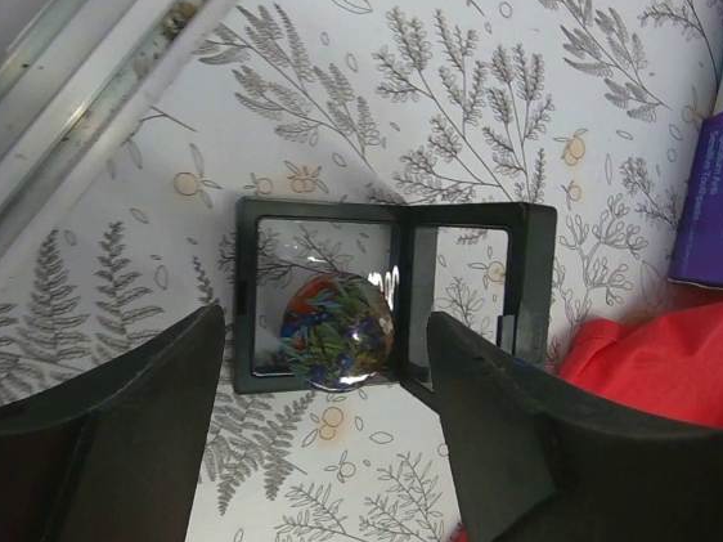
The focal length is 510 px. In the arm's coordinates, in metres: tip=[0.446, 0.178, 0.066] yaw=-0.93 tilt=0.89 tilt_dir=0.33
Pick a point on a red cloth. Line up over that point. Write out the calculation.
Red cloth: pixel (679, 367)
Where the gripper would land: (295, 307)
Offset right in the image ≈ 0.195 m
Offset up in the image ≈ -0.038 m
Image right, in the arm's axes = (cos(yaw), sin(yaw)) = (cos(-0.93), sin(-0.93)) = (0.598, -0.802)
Image up, in the arm's axes = (-sin(yaw), cos(yaw)) = (0.802, 0.598)
Move = offset right · image right + offset up · image up = 0.195 · (0.598, -0.802) + (-0.038) · (0.802, 0.598) = (0.086, -0.179) m
Goal = tip + move = (0.446, 0.178) + (0.086, -0.179) = (0.532, -0.001) m
Distance to move = √(0.086² + (-0.179)²) = 0.199 m
Lined up before moving (within 0.02 m)? 0.199 ≥ 0.02, so no
